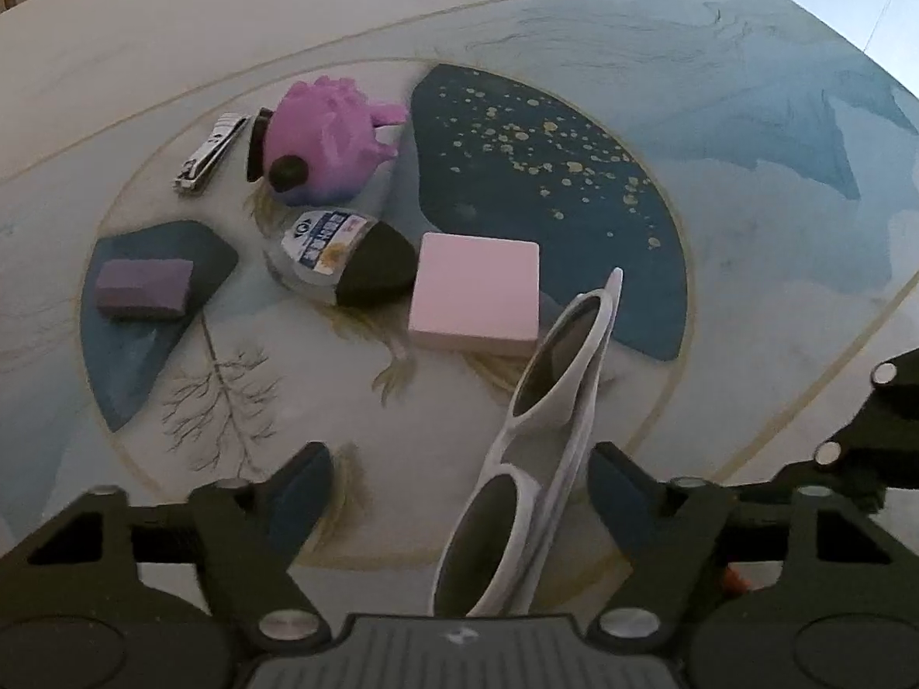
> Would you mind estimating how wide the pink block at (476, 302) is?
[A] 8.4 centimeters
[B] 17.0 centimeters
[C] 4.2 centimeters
C
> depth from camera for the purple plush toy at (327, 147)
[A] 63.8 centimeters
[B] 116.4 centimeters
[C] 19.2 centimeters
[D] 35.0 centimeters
C
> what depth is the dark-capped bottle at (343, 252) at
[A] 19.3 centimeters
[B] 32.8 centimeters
A
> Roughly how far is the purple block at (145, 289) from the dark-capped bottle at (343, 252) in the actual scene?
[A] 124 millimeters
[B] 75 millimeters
B
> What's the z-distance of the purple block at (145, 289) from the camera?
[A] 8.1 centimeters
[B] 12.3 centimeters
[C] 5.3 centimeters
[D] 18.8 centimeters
D
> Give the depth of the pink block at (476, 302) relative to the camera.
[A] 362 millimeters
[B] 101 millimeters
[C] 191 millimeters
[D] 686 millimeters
C
